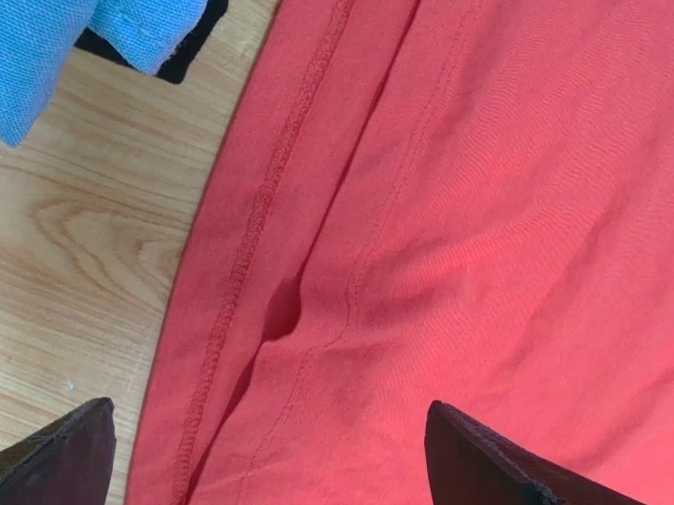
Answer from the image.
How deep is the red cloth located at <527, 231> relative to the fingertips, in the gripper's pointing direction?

0.105 m.

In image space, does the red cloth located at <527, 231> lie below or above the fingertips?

The red cloth located at <527, 231> appears above the fingertips in the picture.

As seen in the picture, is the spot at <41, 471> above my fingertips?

No.

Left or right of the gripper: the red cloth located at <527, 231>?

Right, that's it.

